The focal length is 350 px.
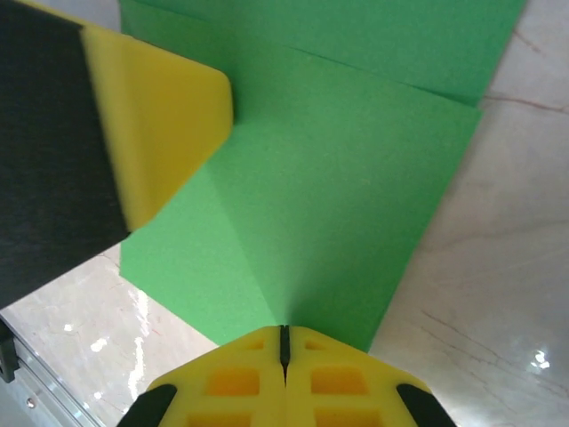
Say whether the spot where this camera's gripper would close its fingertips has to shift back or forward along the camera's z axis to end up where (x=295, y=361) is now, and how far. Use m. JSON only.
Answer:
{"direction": "back", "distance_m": 0.022}

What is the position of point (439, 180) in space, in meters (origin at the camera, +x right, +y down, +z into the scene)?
(0.032, -0.007, 0.069)

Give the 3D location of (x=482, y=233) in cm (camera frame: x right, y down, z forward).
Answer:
(4.0, 0.4, 6.9)

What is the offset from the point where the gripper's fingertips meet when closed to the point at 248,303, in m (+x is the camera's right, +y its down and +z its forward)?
(-0.012, -0.007, 0.018)

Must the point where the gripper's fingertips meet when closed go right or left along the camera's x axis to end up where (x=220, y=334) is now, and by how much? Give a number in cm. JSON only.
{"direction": "left", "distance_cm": 2.3}

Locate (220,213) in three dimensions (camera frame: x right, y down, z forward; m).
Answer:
(-0.018, -0.001, 0.105)

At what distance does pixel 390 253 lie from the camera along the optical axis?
3.15 inches

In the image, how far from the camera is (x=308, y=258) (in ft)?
0.303

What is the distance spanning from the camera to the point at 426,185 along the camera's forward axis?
0.071 metres

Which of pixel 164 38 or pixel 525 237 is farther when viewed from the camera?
pixel 164 38

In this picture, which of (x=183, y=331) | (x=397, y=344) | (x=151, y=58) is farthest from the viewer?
(x=183, y=331)

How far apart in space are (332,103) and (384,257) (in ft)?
0.121

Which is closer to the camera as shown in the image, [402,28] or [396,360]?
[402,28]

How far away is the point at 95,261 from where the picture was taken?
0.161 metres

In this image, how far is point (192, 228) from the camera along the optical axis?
114 mm

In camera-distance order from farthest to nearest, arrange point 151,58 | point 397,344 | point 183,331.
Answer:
point 183,331
point 397,344
point 151,58

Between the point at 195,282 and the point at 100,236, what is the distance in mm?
62

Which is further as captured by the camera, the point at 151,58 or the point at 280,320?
the point at 280,320

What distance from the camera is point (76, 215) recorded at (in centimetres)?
6.0

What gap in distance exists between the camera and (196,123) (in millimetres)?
74

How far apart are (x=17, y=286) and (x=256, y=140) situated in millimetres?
58

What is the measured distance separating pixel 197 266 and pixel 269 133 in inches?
2.20

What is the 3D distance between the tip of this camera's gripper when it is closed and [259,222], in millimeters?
34

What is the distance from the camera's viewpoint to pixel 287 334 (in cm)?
8.4

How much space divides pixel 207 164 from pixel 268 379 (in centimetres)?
6.1

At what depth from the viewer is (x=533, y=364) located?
7.2 cm

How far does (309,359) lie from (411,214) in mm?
37
